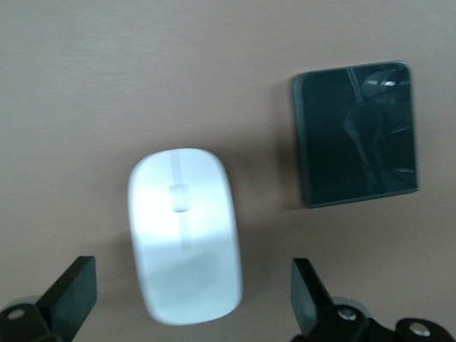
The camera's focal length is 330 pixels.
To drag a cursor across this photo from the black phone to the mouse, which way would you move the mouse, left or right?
left

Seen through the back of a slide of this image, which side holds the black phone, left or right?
left

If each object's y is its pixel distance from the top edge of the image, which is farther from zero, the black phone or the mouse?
the mouse

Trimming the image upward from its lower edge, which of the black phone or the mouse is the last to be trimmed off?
the black phone

